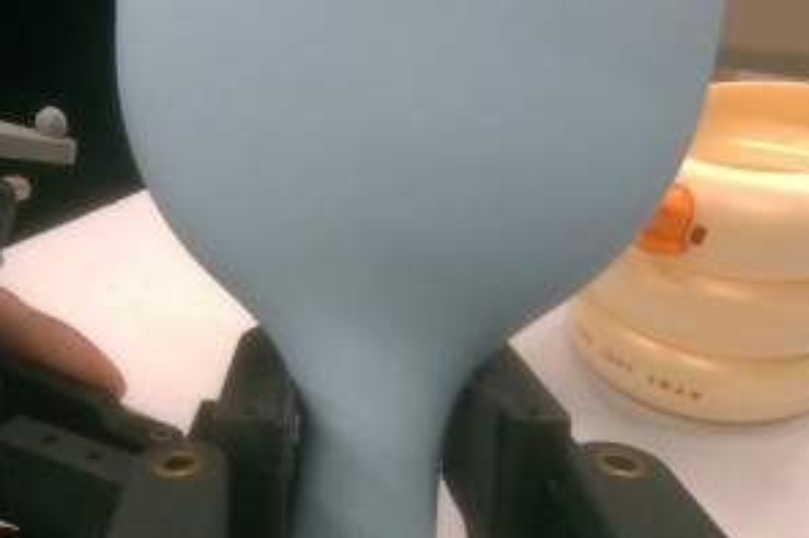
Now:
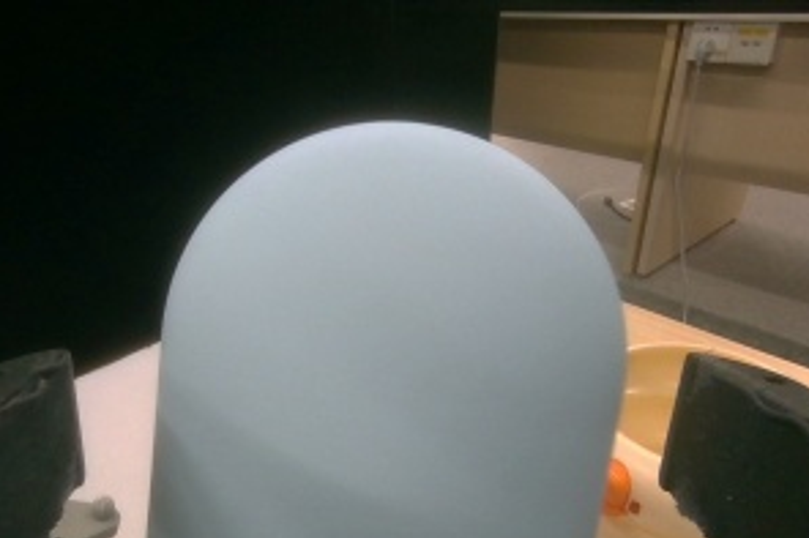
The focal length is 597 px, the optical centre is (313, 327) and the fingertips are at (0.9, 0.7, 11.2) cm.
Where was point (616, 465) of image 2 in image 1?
[681, 190]
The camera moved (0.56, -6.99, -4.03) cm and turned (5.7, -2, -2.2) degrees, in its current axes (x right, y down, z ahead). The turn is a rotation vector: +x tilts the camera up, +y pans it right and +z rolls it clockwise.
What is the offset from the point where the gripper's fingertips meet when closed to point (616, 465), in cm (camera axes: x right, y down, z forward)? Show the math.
In image 1: (681, 190)
Lens distortion: small
With the camera's turn undone = (681, 190) rotated by (-5.7, 2, 2.2) degrees = (708, 264)
Parallax in y = 264 - 465 = -201 px
Pixels from centre = 264 - 327 = -63 px
Depth = (focal length * move down - pixels from centre * move ahead) / parallax = (597 * (-6.99) - (-63) * (-4.03)) / (-201) = (-4173.03 - 253.89) / (-201) = -4426.92 / (-201) = 22.0 cm
Right of the camera = (x - centre x) * depth / focal length = (616 - 313) * 22.0 / 597 = 11.2 cm
Down from the camera = (y - centre y) * depth / focal length = (465 - 327) * 22.0 / 597 = 5.1 cm
From the fingertips = (right, down, depth) - fingertips = (11.2, 5.1, 22.0) - (0.9, 0.7, 11.2) = (10.3, 4.4, 10.8) cm
Between the fingers? no
